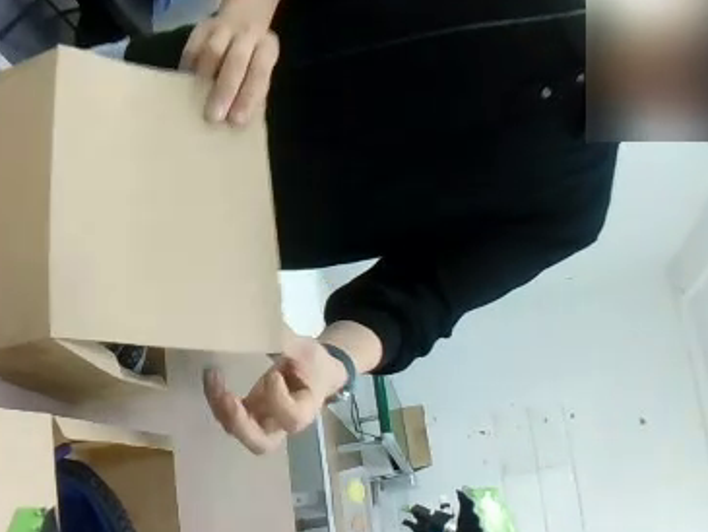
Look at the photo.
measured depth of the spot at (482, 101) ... 77 cm
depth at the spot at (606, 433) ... 354 cm
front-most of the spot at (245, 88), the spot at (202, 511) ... the spot at (245, 88)
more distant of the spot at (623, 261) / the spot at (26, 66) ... the spot at (623, 261)
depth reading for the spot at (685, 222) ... 369 cm
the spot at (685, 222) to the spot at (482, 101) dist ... 340 cm
